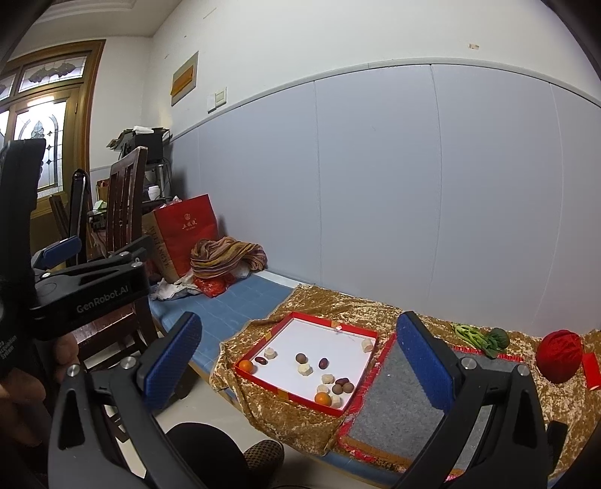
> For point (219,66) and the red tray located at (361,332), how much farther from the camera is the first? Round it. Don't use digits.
thirteen inches
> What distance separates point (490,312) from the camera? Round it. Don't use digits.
twenty inches
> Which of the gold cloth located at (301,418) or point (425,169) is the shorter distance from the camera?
the gold cloth located at (301,418)
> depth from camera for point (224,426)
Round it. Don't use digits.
twenty-six inches
